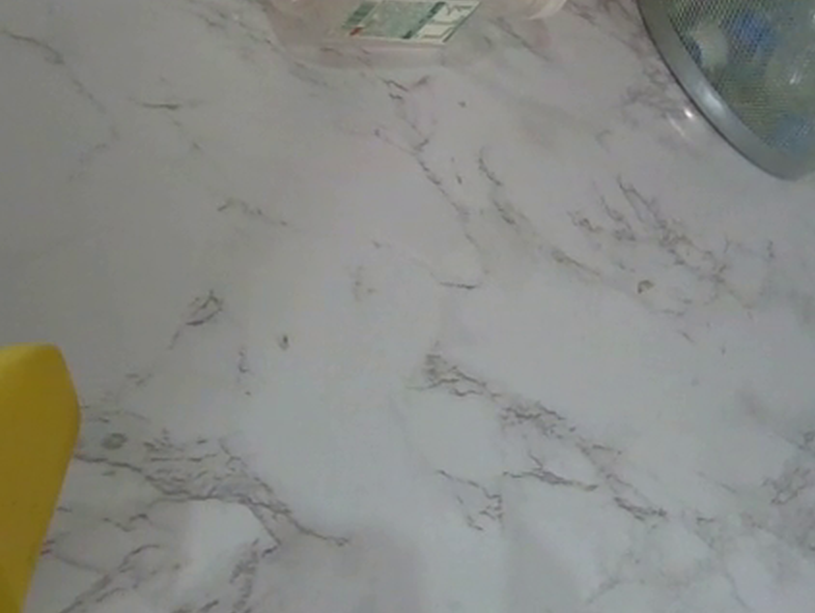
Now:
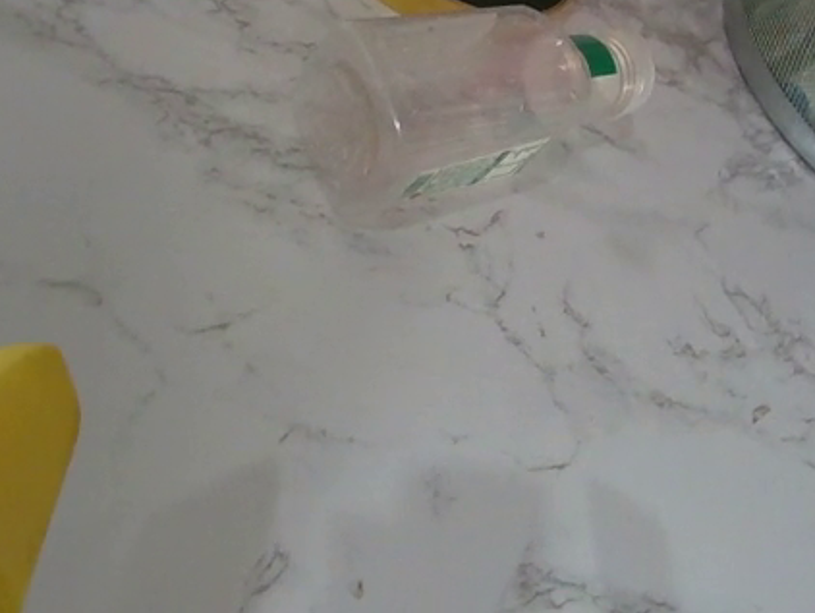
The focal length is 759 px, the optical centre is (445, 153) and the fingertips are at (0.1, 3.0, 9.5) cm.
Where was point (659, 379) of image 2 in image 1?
[559, 240]
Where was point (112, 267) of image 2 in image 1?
[73, 36]
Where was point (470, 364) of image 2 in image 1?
[394, 189]
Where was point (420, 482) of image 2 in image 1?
[344, 270]
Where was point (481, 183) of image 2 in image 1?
[414, 40]
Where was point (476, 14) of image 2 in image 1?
out of view
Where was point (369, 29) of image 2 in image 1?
out of view
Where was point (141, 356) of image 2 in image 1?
[96, 114]
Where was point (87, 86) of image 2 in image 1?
out of view
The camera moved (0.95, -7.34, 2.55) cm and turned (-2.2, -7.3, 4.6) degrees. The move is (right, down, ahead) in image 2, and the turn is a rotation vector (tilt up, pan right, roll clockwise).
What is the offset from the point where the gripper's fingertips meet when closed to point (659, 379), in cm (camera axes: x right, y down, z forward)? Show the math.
In image 1: (559, 240)
Lens distortion: small
With the camera's turn undone = (559, 240) rotated by (2.2, 7.3, -4.6) degrees = (665, 199)
Disparity in y = 199 - 379 = -180 px
Pixels from centre = 199 - 153 = 46 px
Depth = (focal length * move down - pixels from centre * move ahead) / disparity = (759 * (-7.34) - 46 * 2.55) / (-180) = (-5571.06 - 117.3) / (-180) = -5688.36 / (-180) = 31.6 cm
Right of the camera = (x - centre x) * depth / focal length = (659 - 445) * 31.6 / 759 = 8.9 cm
Down from the camera = (y - centre y) * depth / focal length = (379 - 153) * 31.6 / 759 = 9.4 cm
Offset = (right, down, depth) - fingertips = (8.9, 9.4, 31.6) - (0.1, 3.0, 9.5) = (8.8, 6.4, 22.1) cm
If I closed now, would that point be between the fingertips? no
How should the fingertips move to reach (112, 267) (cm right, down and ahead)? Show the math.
In image 1: (73, 36)
Lens distortion: small
With the camera's turn undone = (73, 36) rotated by (2.2, 7.3, -4.6) degrees = (176, 38)
Disparity in y = 38 - 267 = -229 px
Pixels from centre = 38 - 153 = -115 px
Depth = (focal length * move down - pixels from centre * move ahead) / disparity = (759 * (-7.34) - (-115) * 2.55) / (-229) = (-5571.06 - (-293.25)) / (-229) = -5277.81 / (-229) = 23.0 cm
Right of the camera = (x - centre x) * depth / focal length = (112 - 445) * 23.0 / 759 = -10.1 cm
Down from the camera = (y - centre y) * depth / focal length = (267 - 153) * 23.0 / 759 = 3.5 cm
Offset = (right, down, depth) - fingertips = (-10.1, 3.5, 23.0) - (0.1, 3.0, 9.5) = (-10.2, 0.5, 13.5) cm
If I closed now, would that point be between the fingertips? no
